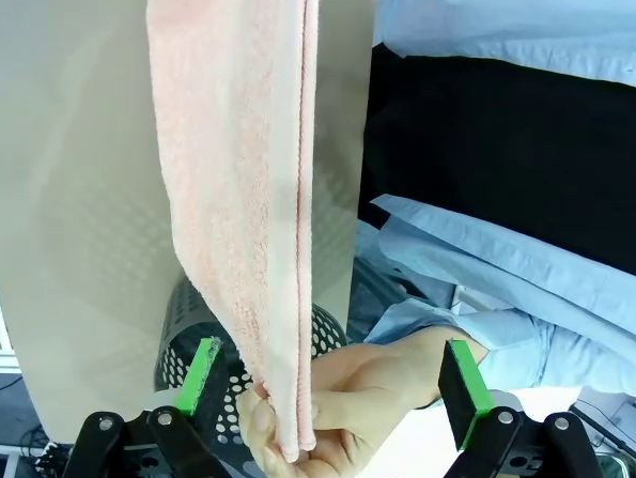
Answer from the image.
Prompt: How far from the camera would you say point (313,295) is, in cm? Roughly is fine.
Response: 65 centimeters

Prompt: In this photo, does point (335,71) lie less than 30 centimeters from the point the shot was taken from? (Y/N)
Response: N

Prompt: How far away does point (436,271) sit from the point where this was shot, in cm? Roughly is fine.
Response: 53 centimeters

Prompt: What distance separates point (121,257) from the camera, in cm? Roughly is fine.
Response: 51 centimeters

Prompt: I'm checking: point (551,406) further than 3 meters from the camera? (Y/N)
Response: N

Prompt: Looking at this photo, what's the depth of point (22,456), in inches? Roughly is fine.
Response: 50 inches

